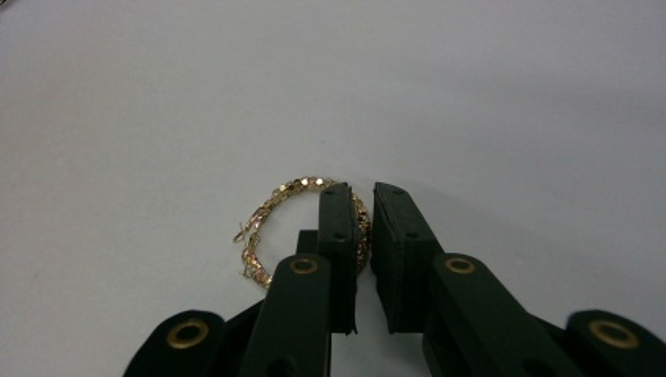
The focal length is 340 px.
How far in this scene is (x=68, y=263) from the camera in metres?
0.136

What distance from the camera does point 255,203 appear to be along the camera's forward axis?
0.432 ft

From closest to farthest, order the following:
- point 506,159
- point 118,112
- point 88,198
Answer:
1. point 506,159
2. point 88,198
3. point 118,112

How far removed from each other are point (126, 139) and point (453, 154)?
148 millimetres

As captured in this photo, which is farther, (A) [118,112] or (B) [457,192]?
(A) [118,112]

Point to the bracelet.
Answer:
(270, 206)

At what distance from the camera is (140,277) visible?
12.7cm

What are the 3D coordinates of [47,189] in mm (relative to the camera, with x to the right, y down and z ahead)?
(-132, 1, 158)

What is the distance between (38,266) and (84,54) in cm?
13.4

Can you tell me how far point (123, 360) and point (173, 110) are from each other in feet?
0.357

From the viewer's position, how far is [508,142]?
12.3 cm

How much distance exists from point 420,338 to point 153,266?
0.323 ft

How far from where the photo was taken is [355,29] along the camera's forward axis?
0.166 m

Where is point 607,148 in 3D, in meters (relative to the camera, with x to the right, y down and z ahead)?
(0.093, -0.013, 0.114)

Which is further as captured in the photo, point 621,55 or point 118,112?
point 118,112

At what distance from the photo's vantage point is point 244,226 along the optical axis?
12.8cm

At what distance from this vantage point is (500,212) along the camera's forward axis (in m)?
0.111

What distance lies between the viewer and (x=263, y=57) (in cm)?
17.0
